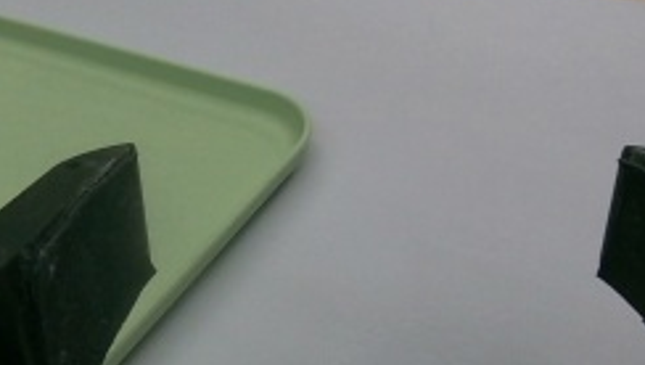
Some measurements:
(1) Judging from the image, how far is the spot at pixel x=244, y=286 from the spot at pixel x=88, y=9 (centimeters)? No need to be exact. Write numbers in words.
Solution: twenty-six centimetres
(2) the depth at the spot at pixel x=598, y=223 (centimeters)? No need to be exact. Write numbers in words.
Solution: twenty-one centimetres
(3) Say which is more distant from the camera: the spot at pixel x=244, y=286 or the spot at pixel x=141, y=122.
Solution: the spot at pixel x=141, y=122
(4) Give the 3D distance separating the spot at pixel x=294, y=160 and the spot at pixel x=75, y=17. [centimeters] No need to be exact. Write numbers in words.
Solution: twenty-one centimetres
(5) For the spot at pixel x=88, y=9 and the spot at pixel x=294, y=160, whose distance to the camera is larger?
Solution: the spot at pixel x=88, y=9
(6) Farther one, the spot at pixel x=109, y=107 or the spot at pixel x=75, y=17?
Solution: the spot at pixel x=75, y=17
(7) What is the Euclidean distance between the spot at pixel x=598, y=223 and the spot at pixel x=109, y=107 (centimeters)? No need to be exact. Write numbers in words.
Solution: twenty-one centimetres
